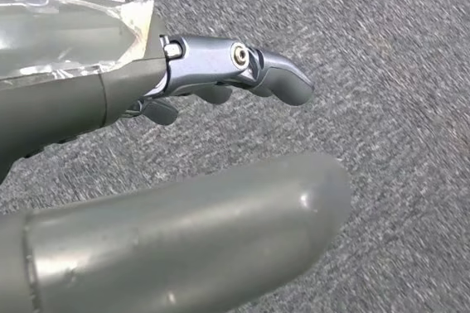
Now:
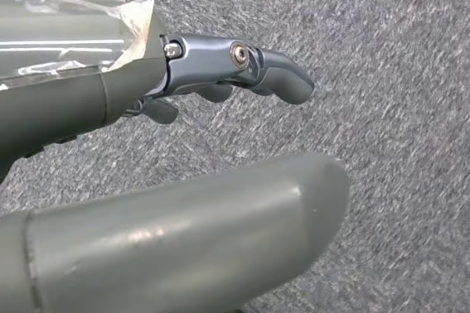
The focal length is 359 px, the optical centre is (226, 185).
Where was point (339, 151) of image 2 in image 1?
hidden
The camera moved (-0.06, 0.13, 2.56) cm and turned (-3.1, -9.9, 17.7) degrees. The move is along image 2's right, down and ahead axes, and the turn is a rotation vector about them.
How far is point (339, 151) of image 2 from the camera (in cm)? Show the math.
In image 1: hidden, so can't triangulate
Depth by eye: about 38.3 cm
